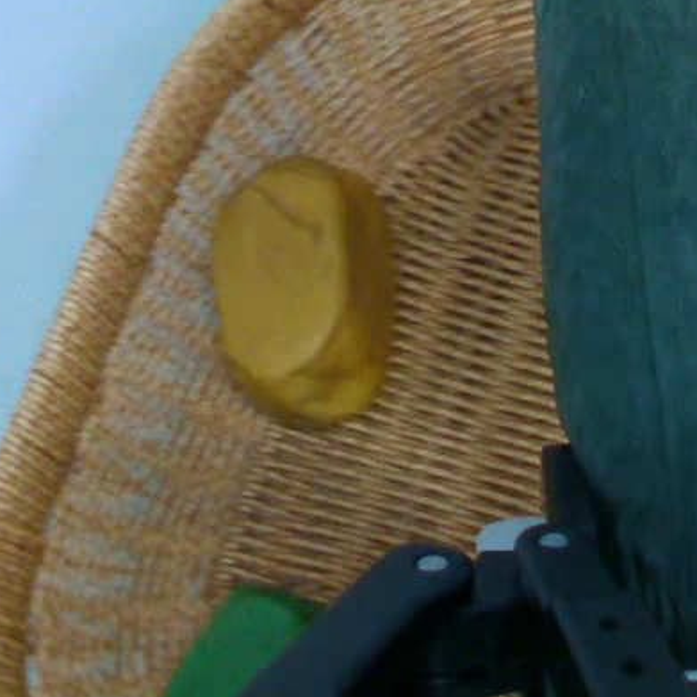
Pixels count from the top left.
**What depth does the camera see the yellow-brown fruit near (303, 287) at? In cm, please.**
I'd say 33.0 cm.

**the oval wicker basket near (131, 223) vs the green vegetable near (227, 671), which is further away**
the oval wicker basket

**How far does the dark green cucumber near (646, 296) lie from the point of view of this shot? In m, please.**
Approximately 0.172 m.

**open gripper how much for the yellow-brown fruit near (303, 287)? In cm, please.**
About 5.9 cm.

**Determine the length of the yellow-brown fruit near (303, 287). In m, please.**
It comes to about 0.085 m.

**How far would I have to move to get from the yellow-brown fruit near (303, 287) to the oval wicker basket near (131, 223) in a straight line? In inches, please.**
My estimate is 2.4 in.

